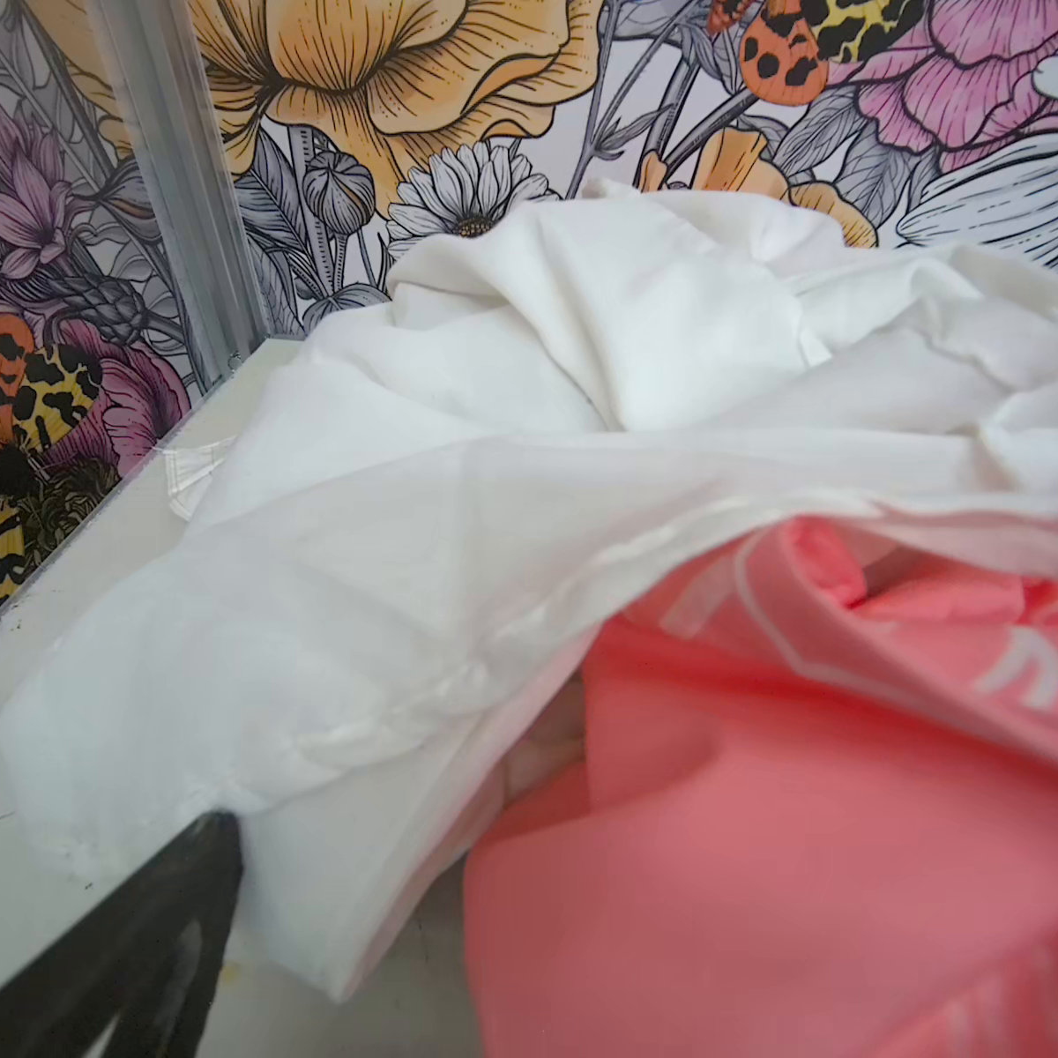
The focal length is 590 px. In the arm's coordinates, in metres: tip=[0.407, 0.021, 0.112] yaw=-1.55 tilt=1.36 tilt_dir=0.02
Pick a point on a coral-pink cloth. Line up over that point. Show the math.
Coral-pink cloth: pixel (818, 850)
Where the gripper would land: (516, 1028)
Gap right in the image ≈ 0.036 m
Gap up in the image ≈ -0.008 m, after correcting for the viewing angle (in raw pixels, the point is above the landing spot)
Image right, in the arm's axes = (cos(yaw), sin(yaw)) = (cos(-1.55), sin(-1.55)) = (0.021, -1.000)
Image up, in the arm's axes = (-sin(yaw), cos(yaw)) = (1.000, 0.021)
Move = gap right × image right + gap up × image up = 0.036 × (0.021, -1.000) + (-0.008) × (1.000, 0.021) = (-0.007, -0.036) m
Goal = tip + move = (0.407, 0.021) + (-0.007, -0.036) = (0.400, -0.015) m
Length of the move = √((-0.007)² + (-0.036)²) = 0.037 m
Lined up to begin with (within 0.02 m)? 0.037 ≥ 0.02, so no
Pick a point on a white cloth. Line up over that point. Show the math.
White cloth: pixel (571, 391)
Where the gripper would land: (516, 1028)
Gap right in the image ≈ 0.011 m
Gap up in the image ≈ 0.091 m
Image right, in the arm's axes = (cos(yaw), sin(yaw)) = (cos(-1.55), sin(-1.55)) = (0.021, -1.000)
Image up, in the arm's axes = (-sin(yaw), cos(yaw)) = (1.000, 0.021)
Move = gap right × image right + gap up × image up = 0.011 × (0.021, -1.000) + 0.091 × (1.000, 0.021) = (0.091, -0.009) m
Goal = tip + move = (0.407, 0.021) + (0.091, -0.009) = (0.498, 0.012) m
Length of the move = √(0.091² + (-0.009)²) = 0.091 m
Lined up to begin with (within 0.02 m)? 0.091 ≥ 0.02, so no
